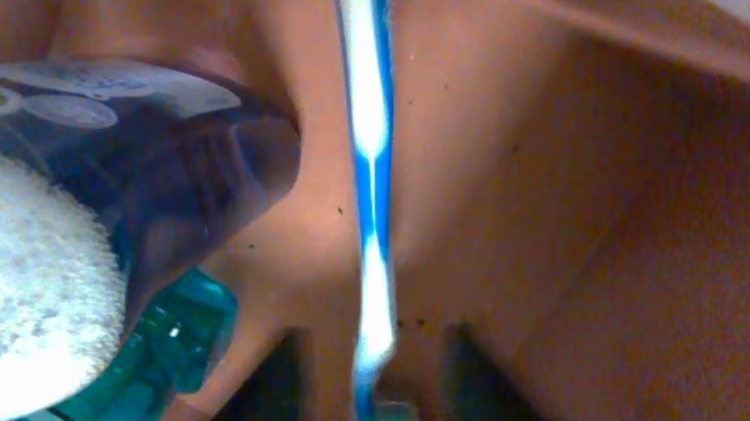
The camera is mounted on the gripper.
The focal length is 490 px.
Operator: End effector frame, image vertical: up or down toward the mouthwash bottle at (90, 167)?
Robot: Up, in the camera frame.
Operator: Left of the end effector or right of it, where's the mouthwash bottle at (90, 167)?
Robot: Left, that's it.
